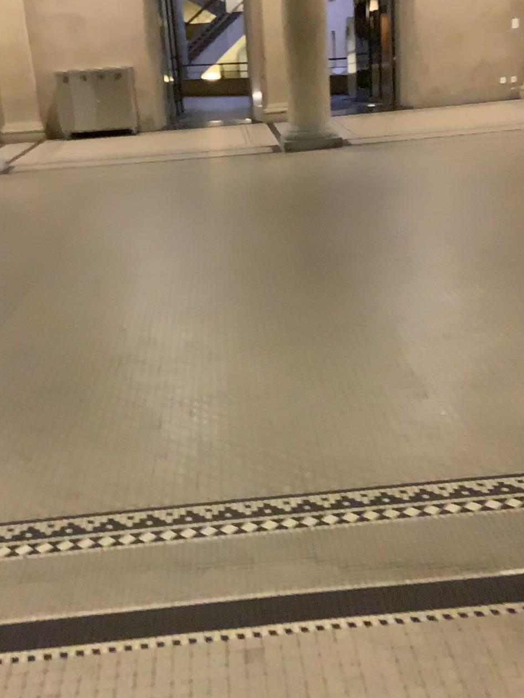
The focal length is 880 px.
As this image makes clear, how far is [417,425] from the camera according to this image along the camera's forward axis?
3.21 m

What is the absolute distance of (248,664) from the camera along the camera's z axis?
2067 millimetres

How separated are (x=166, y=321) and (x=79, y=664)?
8.60 ft

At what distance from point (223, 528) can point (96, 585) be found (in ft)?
1.41

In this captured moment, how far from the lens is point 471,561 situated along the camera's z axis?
2390 mm

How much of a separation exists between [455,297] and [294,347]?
1.03 meters

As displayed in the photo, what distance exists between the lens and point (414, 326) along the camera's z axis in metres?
4.23

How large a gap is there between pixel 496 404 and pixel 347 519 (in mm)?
976

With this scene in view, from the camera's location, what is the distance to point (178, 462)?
3.08 m

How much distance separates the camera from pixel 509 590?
2254 millimetres

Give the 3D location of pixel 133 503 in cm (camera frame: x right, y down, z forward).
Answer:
(-42, 50, 284)

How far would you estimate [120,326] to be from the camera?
14.9 feet

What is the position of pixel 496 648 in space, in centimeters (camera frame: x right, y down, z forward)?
(55, 70, 206)

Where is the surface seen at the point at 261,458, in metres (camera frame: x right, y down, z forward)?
(0.00, 0.38, 3.06)

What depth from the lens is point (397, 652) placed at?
207 centimetres

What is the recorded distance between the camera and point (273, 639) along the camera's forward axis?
2.14 m
